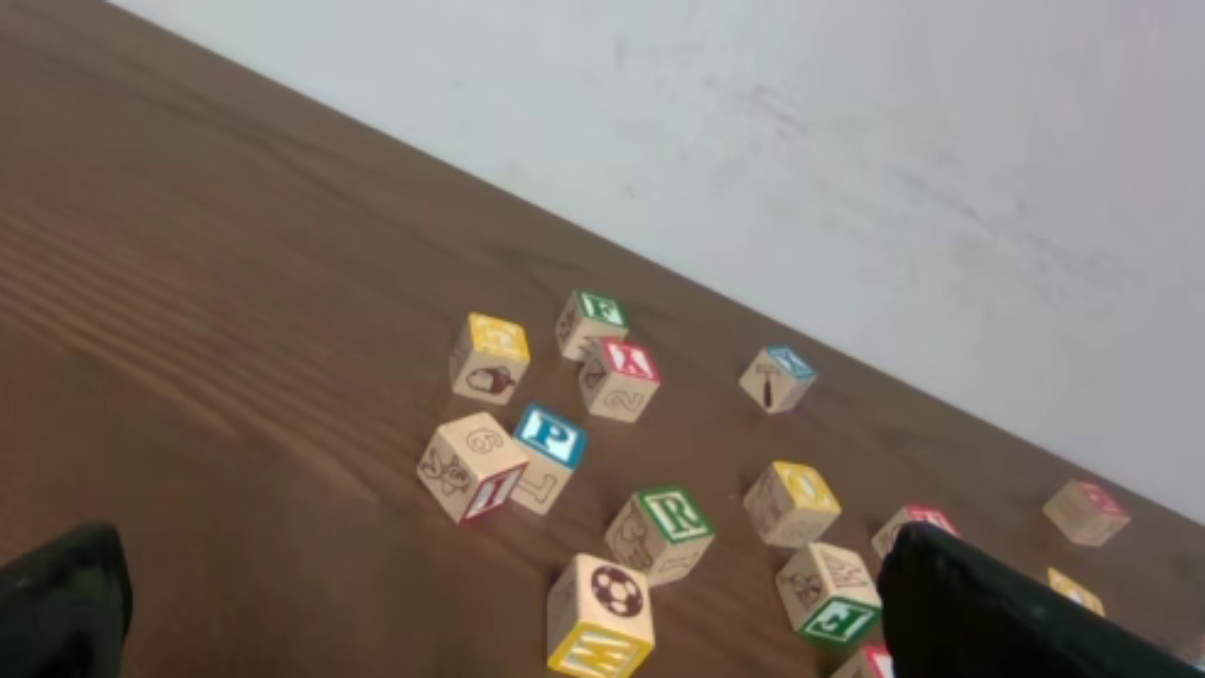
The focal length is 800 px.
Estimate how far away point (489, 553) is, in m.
0.32
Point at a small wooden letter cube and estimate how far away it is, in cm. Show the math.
Location: (474, 460)
Opposite edges: (437, 432), (505, 500)
Size in the image = sqrt((505 - 437)^2 + (500 - 432)^2) = 96 px
True size: about 4.1 cm
Depth = focal length * true size / size in the image = 800 * 4.1 / 96 = 34.2 cm
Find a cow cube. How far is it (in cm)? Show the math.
Location: (489, 357)
Opposite edges: (452, 350), (525, 368)
Size in the image = sqrt((525 - 452)^2 + (368 - 350)^2) = 75 px
True size: about 3.8 cm
Depth = focal length * true size / size in the image = 800 * 3.8 / 75 = 40.5 cm
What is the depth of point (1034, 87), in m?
0.53
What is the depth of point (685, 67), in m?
0.57
